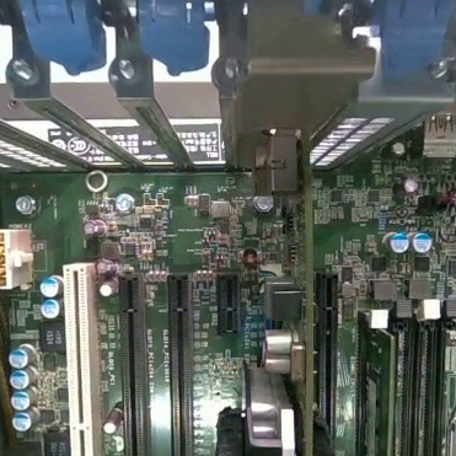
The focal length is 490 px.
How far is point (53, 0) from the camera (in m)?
0.078
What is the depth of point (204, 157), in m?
0.180
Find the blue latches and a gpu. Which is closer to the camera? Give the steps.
Blue latches: pixel (171, 20), depth ≈ 8.1 cm
Gpu: pixel (272, 393), depth ≈ 13.1 cm
Depths: 8.1 < 13.1
Answer: blue latches
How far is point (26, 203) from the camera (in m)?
0.201
